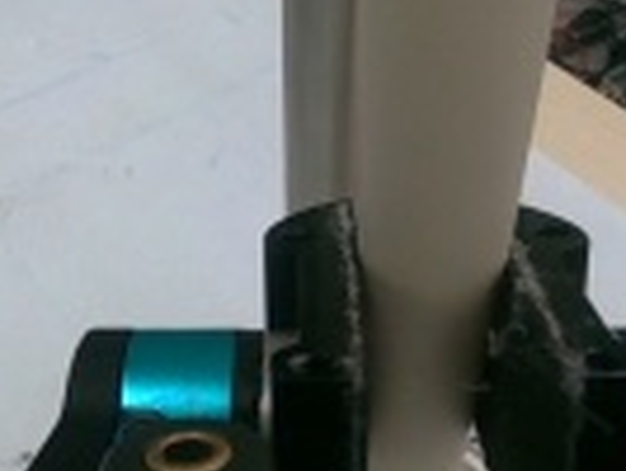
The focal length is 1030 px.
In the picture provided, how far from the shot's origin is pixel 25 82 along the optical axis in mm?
472

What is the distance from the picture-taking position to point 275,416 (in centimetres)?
7.8

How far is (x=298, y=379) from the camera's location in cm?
7.8

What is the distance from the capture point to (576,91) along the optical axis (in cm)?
47.3

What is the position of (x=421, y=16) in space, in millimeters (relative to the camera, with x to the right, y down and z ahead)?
(8, -16, 78)

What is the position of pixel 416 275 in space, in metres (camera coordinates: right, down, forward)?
(0.009, 0.004, 0.093)

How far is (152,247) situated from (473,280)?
31.5cm

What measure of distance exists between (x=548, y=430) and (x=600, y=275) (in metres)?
0.32

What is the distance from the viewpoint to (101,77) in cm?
47.4

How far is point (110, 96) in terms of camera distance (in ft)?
1.53

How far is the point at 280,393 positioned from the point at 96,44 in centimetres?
44.1

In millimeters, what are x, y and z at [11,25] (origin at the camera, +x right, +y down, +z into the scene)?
(-148, -103, 503)

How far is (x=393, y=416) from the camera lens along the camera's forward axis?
10.1cm

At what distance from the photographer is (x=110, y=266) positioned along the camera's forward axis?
15.45 inches

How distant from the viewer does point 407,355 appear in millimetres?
97
